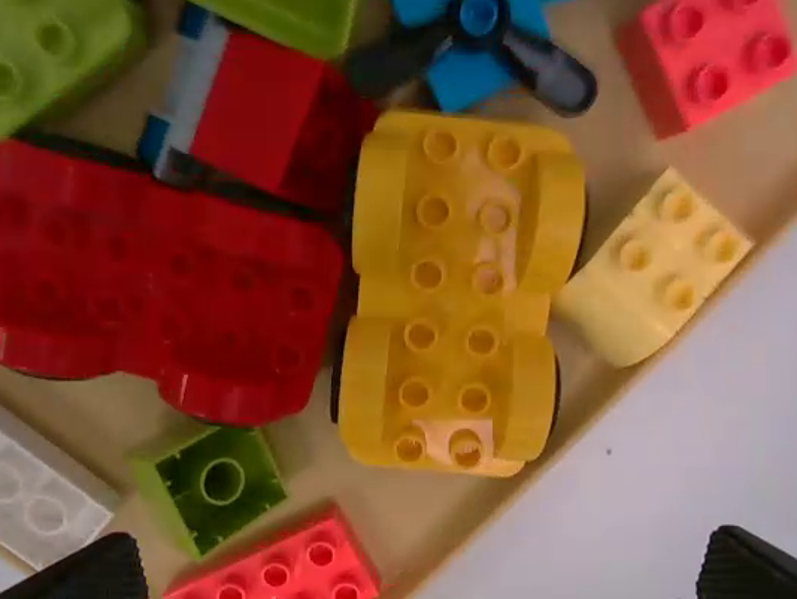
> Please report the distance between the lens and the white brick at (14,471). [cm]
17.3
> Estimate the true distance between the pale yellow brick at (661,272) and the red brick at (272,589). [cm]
14.9
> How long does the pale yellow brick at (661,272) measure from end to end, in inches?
1.9
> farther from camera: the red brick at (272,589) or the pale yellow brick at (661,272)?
red brick
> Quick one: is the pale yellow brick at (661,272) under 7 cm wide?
yes
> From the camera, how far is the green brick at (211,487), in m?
0.171
